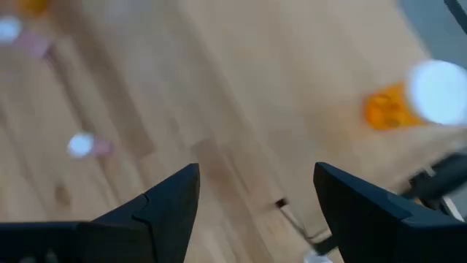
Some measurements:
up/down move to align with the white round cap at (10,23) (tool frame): up by 8cm
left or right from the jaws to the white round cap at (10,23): left
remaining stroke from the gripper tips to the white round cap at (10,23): 24cm
